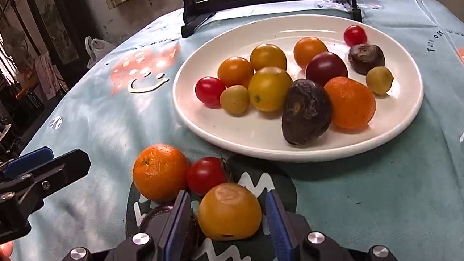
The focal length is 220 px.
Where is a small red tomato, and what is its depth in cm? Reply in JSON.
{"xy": [209, 88], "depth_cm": 20.8}
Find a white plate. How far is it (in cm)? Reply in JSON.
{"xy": [253, 134], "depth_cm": 18.4}
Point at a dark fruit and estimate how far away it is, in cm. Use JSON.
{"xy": [308, 106], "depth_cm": 14.3}
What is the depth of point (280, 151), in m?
0.129
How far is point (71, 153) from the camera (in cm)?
11.6
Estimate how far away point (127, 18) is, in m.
1.198
